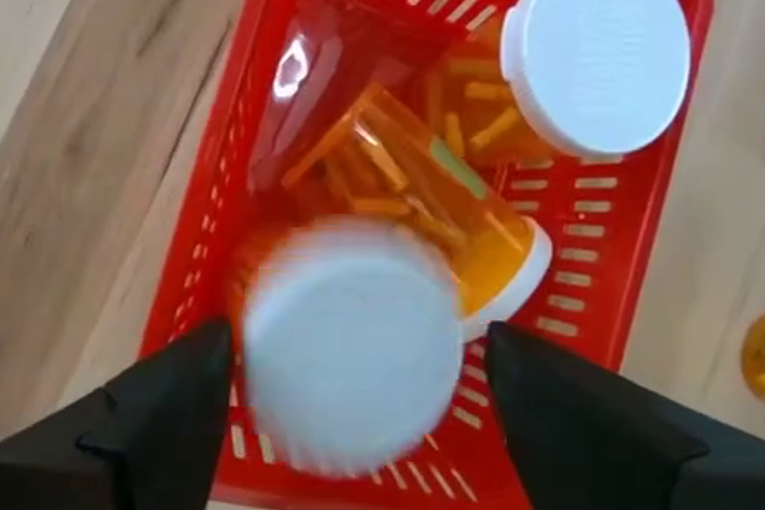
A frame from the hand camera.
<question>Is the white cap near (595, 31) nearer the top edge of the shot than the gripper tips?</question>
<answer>yes</answer>
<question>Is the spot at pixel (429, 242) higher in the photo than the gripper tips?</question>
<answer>yes</answer>
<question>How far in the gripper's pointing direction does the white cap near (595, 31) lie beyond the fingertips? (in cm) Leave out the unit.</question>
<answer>3.5</answer>
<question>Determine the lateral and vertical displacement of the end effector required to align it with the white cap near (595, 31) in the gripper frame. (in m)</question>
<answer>right by 0.051, up by 0.059</answer>
